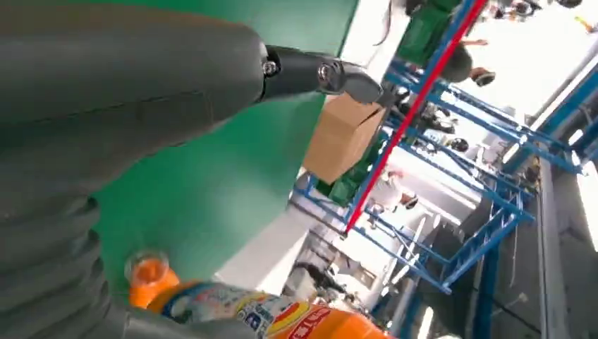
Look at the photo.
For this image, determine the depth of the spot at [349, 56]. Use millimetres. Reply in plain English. The image puts the spot at [349, 56] at a depth of 788 millimeters.
